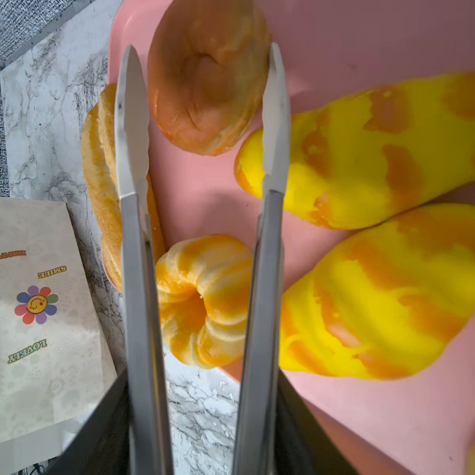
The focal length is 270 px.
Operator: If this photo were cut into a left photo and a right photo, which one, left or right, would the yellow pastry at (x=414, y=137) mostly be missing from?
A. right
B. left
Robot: B. left
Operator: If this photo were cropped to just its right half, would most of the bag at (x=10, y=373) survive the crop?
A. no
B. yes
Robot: A. no
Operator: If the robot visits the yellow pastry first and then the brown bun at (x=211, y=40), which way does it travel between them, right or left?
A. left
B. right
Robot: A. left
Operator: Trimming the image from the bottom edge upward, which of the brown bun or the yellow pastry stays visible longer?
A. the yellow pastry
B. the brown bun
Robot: B. the brown bun
